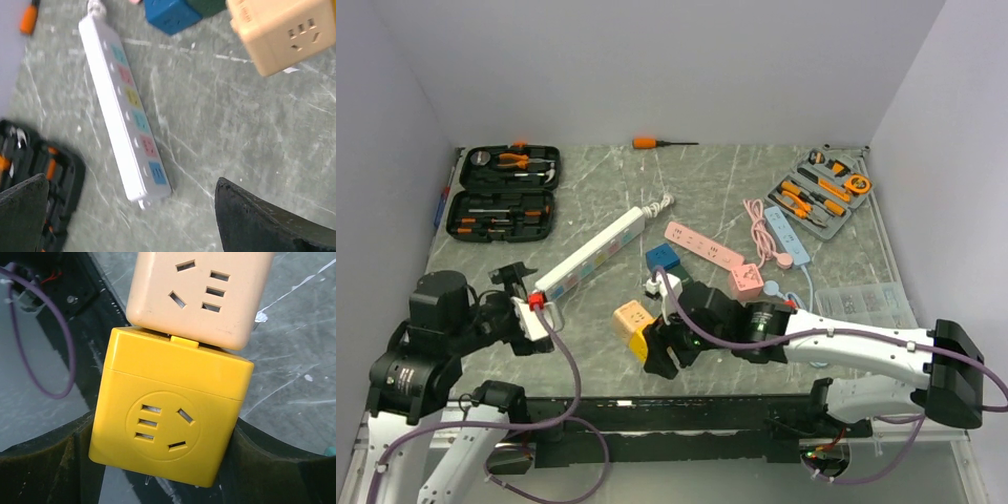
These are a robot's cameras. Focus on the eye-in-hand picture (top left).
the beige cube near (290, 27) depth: 190 mm.
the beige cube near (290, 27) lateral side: Right.
